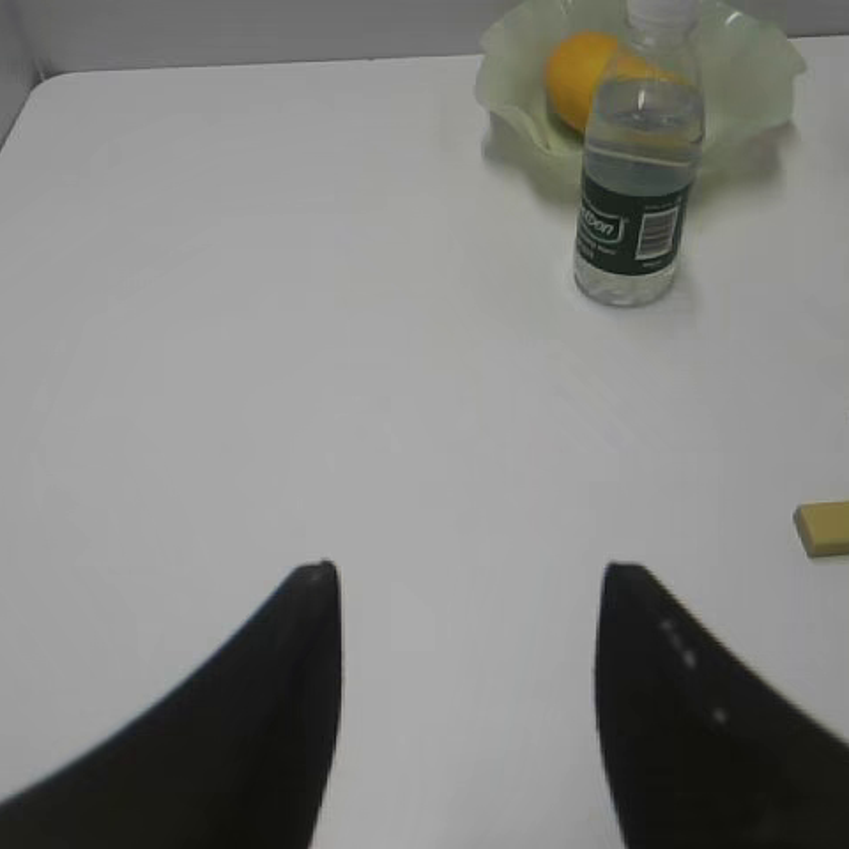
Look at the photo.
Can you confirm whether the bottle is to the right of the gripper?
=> yep
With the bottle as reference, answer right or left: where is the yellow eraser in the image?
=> right
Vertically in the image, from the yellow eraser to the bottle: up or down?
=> up
